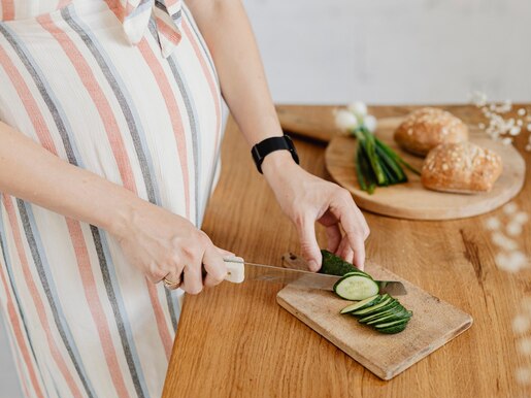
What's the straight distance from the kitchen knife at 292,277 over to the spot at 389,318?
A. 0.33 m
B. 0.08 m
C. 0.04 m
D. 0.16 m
D. 0.16 m
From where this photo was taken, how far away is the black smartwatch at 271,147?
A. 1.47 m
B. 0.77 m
A. 1.47 m
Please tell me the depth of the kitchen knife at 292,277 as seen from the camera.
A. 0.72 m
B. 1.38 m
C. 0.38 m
B. 1.38 m
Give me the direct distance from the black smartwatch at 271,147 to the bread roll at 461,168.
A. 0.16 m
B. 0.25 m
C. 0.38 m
B. 0.25 m
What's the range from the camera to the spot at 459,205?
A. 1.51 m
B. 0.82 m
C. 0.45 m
A. 1.51 m
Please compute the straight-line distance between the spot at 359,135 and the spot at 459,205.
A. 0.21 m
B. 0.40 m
A. 0.21 m
